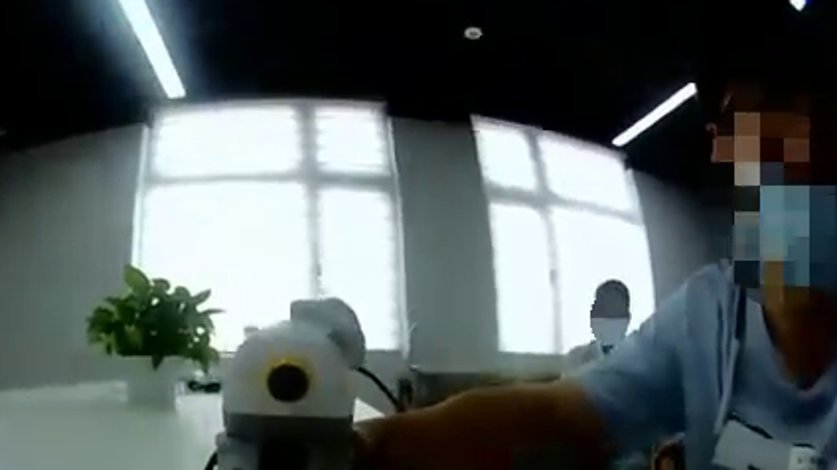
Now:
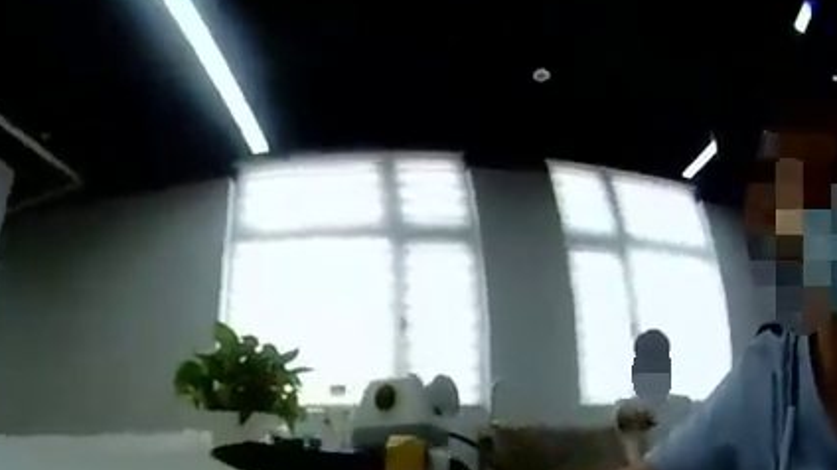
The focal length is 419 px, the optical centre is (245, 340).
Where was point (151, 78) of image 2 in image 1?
[70, 23]
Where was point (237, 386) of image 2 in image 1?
[150, 330]
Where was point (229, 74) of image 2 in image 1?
[152, 23]
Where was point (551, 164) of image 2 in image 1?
[475, 120]
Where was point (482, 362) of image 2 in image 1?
[399, 308]
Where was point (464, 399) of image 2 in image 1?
[380, 345]
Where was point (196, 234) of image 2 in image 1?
[109, 180]
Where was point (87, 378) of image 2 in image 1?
[2, 333]
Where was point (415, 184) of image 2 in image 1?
[333, 132]
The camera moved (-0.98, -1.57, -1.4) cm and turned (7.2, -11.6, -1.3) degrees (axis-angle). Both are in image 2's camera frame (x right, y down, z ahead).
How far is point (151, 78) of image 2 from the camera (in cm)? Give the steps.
In image 1: (70, 23)
Lens distortion: too large to triangulate
Estimated depth ≈ 234.9 cm
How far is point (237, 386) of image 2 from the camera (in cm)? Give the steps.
In image 1: (150, 330)
Lens distortion: small
Without the rotation = (150, 330) rotated by (-7.2, 11.6, 1.3) degrees = (236, 381)
Shift in y = 381 − 386 = -5 px, too small to triangulate
Estimated depth ≈ 112.2 cm
